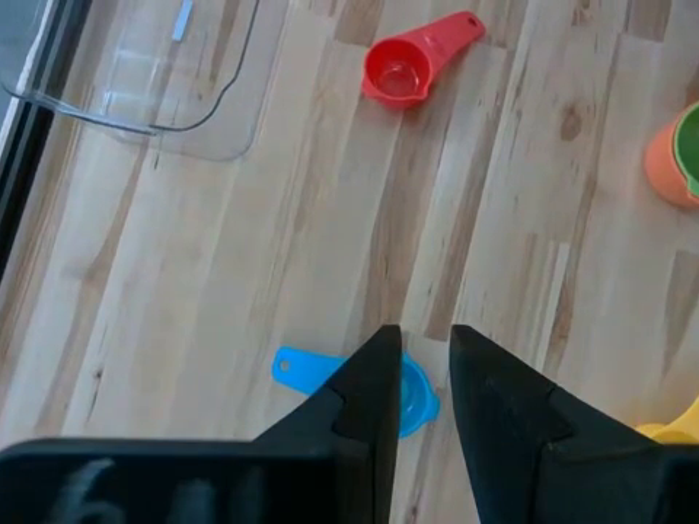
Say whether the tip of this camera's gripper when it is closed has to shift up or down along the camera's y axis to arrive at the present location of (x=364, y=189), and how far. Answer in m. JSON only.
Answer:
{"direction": "up", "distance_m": 0.086}

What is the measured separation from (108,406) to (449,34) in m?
0.450

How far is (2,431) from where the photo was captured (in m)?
0.439

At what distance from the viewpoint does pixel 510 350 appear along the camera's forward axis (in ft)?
1.330

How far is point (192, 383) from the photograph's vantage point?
0.428m

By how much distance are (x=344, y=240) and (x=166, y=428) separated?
228mm

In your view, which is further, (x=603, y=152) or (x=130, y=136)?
(x=130, y=136)

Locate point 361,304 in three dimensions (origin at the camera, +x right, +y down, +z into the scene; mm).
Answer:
(12, 38, 421)

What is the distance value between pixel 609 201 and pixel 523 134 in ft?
0.325

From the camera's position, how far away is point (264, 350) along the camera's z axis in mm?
426

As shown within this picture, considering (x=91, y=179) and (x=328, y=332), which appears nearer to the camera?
(x=328, y=332)

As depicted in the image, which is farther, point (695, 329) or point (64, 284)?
point (64, 284)

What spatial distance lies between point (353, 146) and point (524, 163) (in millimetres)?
158

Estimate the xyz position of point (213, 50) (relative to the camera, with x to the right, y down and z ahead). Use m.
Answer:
(-0.128, -0.201, 0.458)

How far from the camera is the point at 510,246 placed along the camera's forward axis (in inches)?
16.30

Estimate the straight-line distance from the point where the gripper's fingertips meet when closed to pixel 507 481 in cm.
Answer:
4.2

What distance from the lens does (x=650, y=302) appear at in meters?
0.397

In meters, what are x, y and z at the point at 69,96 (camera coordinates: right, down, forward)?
(-0.264, -0.156, 0.466)

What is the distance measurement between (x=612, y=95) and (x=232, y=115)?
354 millimetres

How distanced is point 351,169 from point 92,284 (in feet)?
0.846

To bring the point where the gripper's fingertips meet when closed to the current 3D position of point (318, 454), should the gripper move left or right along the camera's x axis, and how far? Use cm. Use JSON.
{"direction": "left", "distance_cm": 2.1}

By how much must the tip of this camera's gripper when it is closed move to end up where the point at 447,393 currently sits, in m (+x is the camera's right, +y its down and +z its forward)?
(0.068, 0.096, 0.299)

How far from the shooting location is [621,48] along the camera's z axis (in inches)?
16.60

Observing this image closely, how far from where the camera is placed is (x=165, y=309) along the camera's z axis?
1.435ft

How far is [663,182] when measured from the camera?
0.384 m
